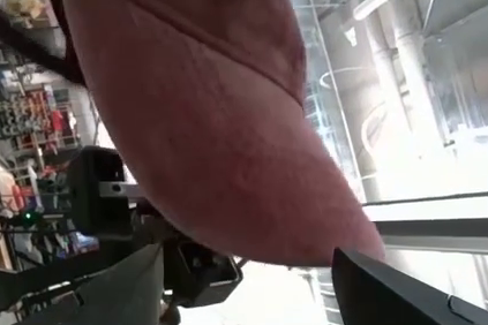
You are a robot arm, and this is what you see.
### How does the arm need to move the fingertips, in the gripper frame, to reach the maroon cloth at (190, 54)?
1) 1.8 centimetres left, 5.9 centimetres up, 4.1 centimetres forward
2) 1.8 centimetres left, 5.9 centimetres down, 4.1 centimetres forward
1)

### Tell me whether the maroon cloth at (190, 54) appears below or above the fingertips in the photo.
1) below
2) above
2)

